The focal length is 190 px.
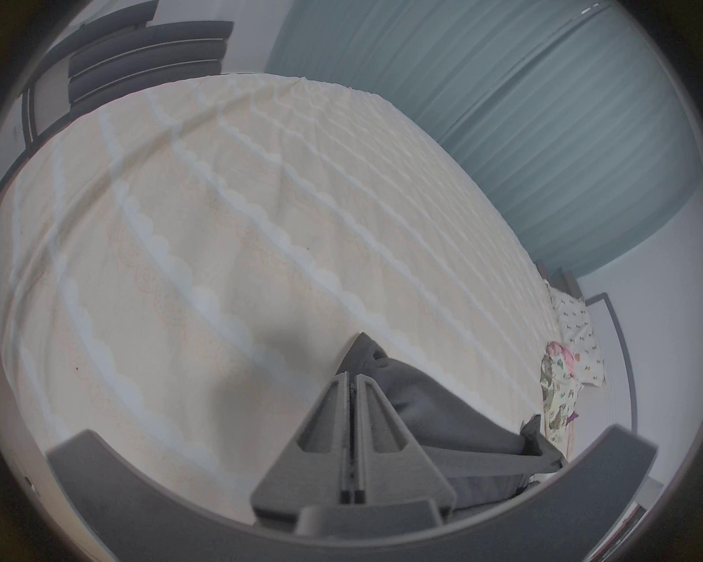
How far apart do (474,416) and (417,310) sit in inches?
5.94

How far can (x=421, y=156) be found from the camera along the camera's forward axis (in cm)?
50.1

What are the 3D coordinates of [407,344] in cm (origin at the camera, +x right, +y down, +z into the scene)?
(5.5, 6.2, 17.7)

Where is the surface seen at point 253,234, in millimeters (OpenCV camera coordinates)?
(-80, -38, 143)

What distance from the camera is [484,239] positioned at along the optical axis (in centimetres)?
45.7

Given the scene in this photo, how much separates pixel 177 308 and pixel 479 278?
429 mm

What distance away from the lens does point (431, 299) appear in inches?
8.81

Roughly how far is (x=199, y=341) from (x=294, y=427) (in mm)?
81

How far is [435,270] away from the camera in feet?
0.837

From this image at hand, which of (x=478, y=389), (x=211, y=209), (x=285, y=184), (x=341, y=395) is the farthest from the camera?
(x=478, y=389)

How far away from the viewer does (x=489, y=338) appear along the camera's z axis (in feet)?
0.878

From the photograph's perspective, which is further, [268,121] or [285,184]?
[268,121]

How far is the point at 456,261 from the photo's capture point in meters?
0.303

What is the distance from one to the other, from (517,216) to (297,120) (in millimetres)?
1590

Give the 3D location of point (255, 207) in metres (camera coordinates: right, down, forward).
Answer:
(-0.086, -0.066, 0.154)

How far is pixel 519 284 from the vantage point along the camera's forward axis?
1.676ft

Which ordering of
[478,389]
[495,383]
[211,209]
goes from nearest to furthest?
[211,209] → [478,389] → [495,383]

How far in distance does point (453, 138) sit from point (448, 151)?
0.333 feet

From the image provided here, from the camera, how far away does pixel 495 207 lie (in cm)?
114.9

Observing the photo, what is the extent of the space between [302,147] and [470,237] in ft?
1.286

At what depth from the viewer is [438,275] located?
253 millimetres

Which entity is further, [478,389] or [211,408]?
[478,389]
